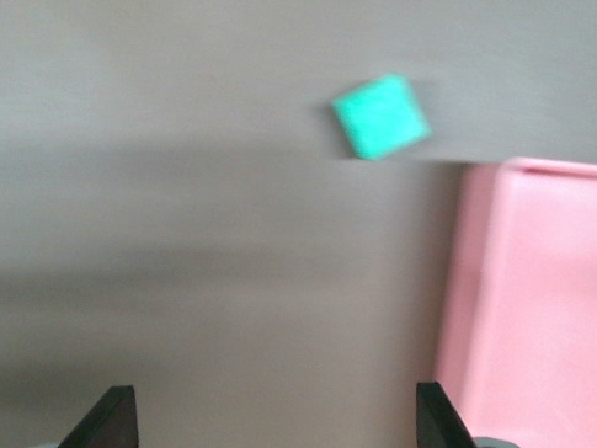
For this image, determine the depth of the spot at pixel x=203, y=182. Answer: ~16.1 inches
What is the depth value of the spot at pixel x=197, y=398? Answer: ~17.7 inches
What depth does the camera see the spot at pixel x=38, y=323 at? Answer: ~17.3 inches
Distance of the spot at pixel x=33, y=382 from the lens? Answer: ~17.8 inches
